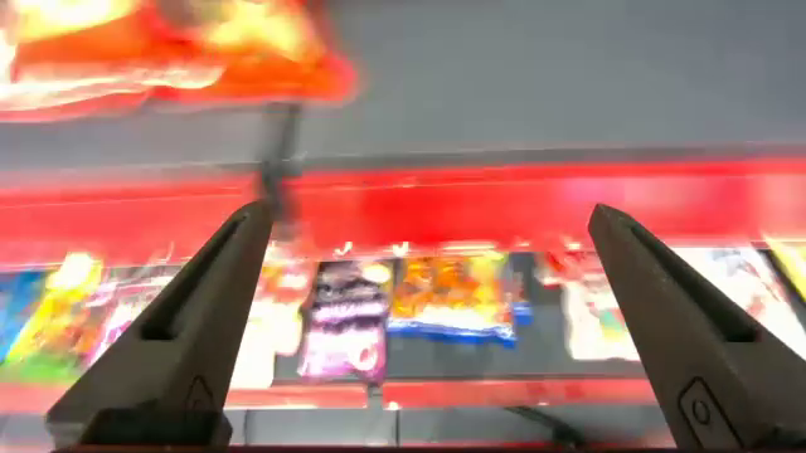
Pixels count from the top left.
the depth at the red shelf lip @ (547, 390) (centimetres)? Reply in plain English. The camera sees the red shelf lip @ (547, 390) at a depth of 47.7 cm.
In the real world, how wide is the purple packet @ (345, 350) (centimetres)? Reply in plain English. To fit around the purple packet @ (345, 350), the fingers should spread 5.6 cm.
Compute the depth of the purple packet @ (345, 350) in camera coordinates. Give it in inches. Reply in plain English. The z-distance from the camera to the purple packet @ (345, 350) is 19.2 in.
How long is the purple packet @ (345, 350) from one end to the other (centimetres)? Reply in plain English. The estimated length of the purple packet @ (345, 350) is 9.8 cm.
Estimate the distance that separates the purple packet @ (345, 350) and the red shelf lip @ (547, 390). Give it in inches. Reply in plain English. The purple packet @ (345, 350) and the red shelf lip @ (547, 390) sit about 9.4 in from each other.
